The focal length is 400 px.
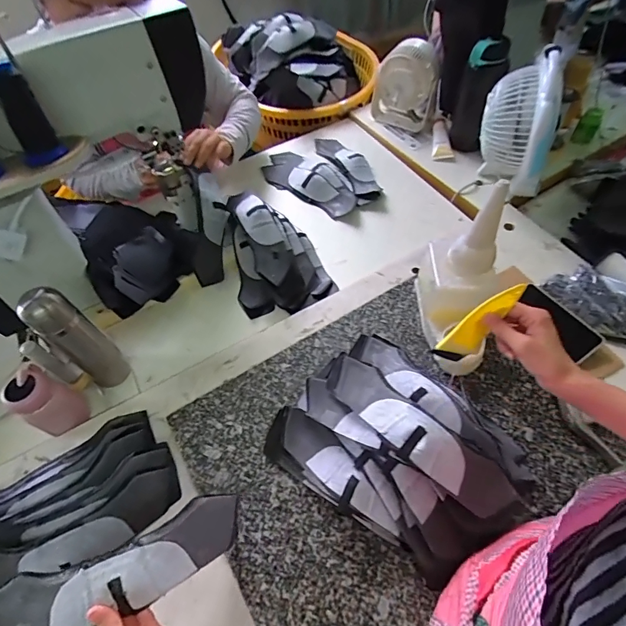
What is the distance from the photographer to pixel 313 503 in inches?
23.47

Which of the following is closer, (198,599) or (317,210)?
(198,599)

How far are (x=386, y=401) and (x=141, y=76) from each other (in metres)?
0.642

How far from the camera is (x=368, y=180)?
1.040 m

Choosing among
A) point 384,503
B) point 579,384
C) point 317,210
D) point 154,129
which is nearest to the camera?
point 579,384

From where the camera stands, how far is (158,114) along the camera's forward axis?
2.298 ft

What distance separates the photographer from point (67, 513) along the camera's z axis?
569 millimetres

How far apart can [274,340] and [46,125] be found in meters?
0.492

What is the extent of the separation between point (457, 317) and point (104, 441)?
0.608 m

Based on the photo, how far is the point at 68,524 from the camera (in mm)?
564

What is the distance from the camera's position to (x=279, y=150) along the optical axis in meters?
1.132

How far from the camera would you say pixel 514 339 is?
498 mm

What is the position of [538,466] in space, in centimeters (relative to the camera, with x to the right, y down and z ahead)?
(34.2, 23.3, 61.1)

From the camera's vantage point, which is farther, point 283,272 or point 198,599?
point 283,272

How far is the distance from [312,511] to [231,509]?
0.121m

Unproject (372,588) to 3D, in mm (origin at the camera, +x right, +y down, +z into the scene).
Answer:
(79, 366, 536)

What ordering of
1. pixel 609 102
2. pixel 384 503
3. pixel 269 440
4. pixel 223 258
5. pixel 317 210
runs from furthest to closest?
pixel 609 102
pixel 317 210
pixel 223 258
pixel 269 440
pixel 384 503

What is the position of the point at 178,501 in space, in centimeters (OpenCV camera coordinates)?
(-20.9, 29.4, 62.8)

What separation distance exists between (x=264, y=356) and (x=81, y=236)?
0.492 metres

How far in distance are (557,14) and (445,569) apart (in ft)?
5.075

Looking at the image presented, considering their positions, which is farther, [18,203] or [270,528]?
[18,203]

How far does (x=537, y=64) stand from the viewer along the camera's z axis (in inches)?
33.57

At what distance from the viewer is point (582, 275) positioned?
797mm
